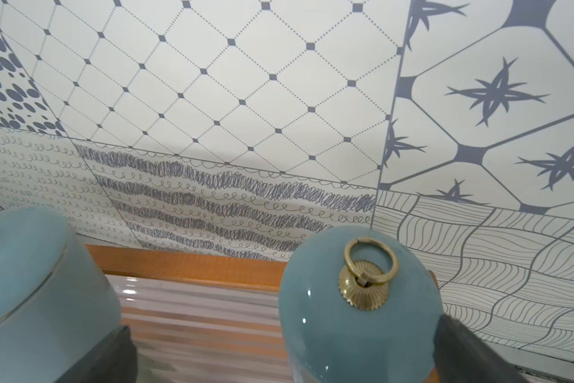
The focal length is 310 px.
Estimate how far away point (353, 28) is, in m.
0.228
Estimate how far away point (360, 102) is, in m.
0.265
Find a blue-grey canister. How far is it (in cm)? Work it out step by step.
Pixel: (357, 324)
Endpoints: (284, 341), (442, 305)
Size in the image = sqrt((442 - 284)**2 + (341 - 305)**2) = 162 px
Actual size ~ 7.1 cm
Depth = focal length * actual size / size in the image = 310 * 7.1 / 162 = 13.6 cm
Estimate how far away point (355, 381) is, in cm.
12.2
